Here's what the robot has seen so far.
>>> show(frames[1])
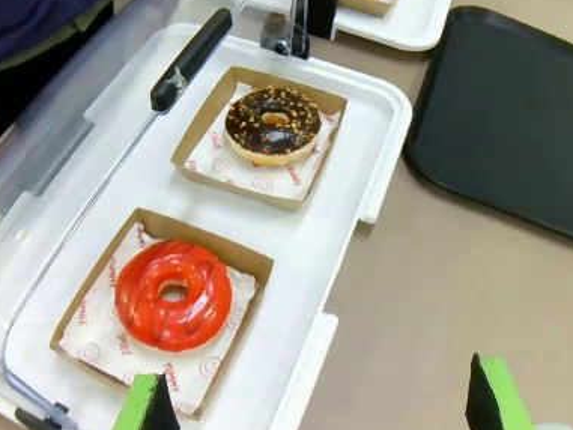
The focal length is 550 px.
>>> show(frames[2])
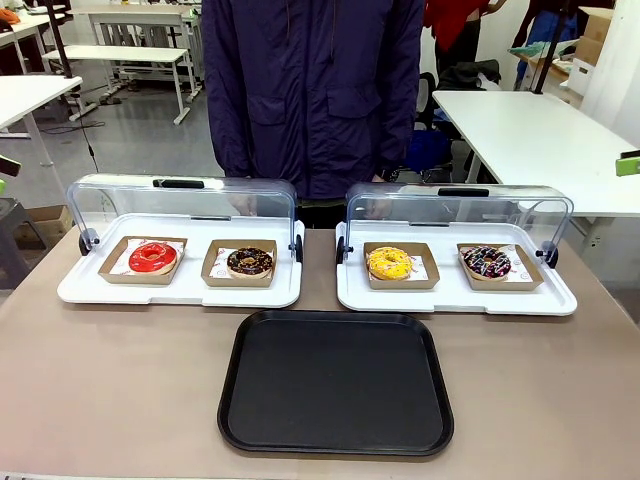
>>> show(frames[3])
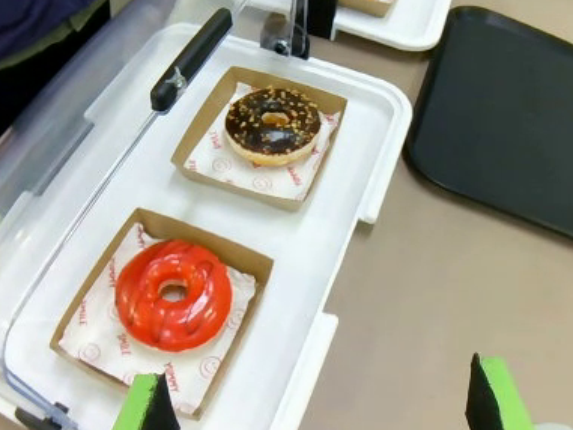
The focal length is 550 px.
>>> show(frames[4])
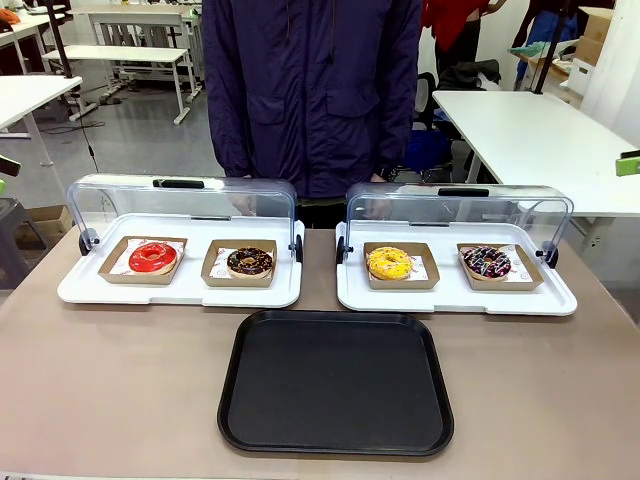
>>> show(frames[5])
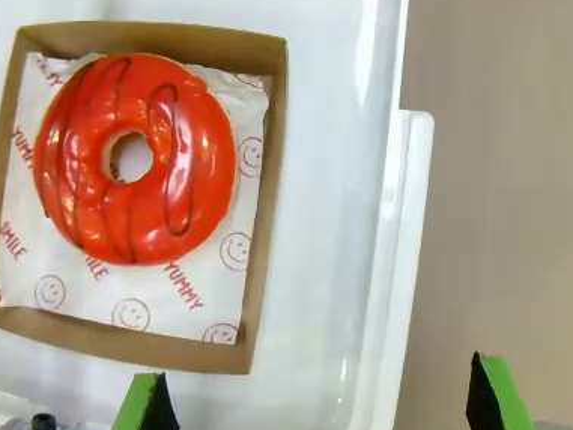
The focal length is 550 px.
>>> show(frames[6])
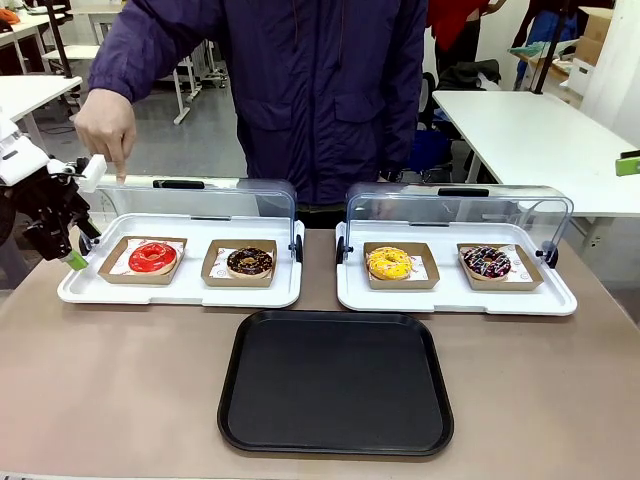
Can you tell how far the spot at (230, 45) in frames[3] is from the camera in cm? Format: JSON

{"value_cm": 60.2}

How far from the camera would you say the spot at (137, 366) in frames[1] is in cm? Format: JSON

{"value_cm": 40.1}

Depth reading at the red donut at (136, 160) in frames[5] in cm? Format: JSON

{"value_cm": 24.3}

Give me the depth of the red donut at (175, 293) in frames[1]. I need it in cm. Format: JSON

{"value_cm": 42.5}

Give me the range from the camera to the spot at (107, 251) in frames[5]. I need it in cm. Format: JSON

{"value_cm": 22.3}

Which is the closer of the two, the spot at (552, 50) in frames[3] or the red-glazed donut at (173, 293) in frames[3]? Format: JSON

{"value": "red-glazed donut at (173, 293) in frames[3]"}

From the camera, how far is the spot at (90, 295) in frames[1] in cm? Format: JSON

{"value_cm": 41.8}

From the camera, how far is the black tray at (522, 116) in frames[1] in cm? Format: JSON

{"value_cm": 60.2}

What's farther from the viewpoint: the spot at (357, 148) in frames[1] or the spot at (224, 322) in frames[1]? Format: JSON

{"value": "spot at (357, 148) in frames[1]"}

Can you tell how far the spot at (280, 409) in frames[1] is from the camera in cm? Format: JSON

{"value_cm": 37.8}

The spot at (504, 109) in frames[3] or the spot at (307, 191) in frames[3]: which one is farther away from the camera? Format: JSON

{"value": "spot at (504, 109) in frames[3]"}

